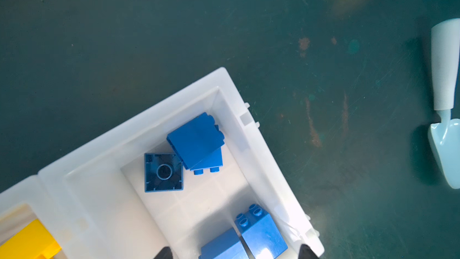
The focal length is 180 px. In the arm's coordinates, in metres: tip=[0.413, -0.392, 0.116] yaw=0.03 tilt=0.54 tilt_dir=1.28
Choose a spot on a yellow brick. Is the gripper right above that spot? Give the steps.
Yellow brick: at (32, 246)
Going straight down, the gripper lands at: (215, 199)
Gap right in the picture ≈ -0.128 m
Gap up in the picture ≈ -0.012 m
Picture right, in the arm's axes = (cos(yaw), sin(yaw)) = (cos(0.03), sin(0.03)) = (1.000, 0.030)
Picture up, in the arm's axes = (-sin(yaw), cos(yaw)) = (-0.030, 1.000)
Move = gap right × picture right + gap up × picture up = -0.128 × (1.000, 0.030) + (-0.012) × (-0.030, 1.000) = (-0.128, -0.016) m
Goal = tip + move = (0.413, -0.392) + (-0.128, -0.016) = (0.285, -0.408) m
Length of the move = √((-0.128)² + (-0.016)²) = 0.129 m
Lined up (within 0.02 m)? 0.129 ≥ 0.02, so no
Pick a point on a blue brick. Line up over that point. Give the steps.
Blue brick: at (255, 224)
Going straight down, the gripper lands at: (215, 199)
Gap right in the picture ≈ 0.034 m
Gap up in the picture ≈ -0.014 m
Picture right, in the arm's axes = (cos(yaw), sin(yaw)) = (cos(0.03), sin(0.03)) = (1.000, 0.030)
Picture up, in the arm's axes = (-sin(yaw), cos(yaw)) = (-0.030, 1.000)
Move = gap right × picture right + gap up × picture up = 0.034 × (1.000, 0.030) + (-0.014) × (-0.030, 1.000) = (0.034, -0.013) m
Goal = tip + move = (0.413, -0.392) + (0.034, -0.013) = (0.447, -0.405) m
Length of the move = √(0.034² + (-0.013)²) = 0.036 m
Lined up already (within 0.02 m)? 0.036 ≥ 0.02, so no
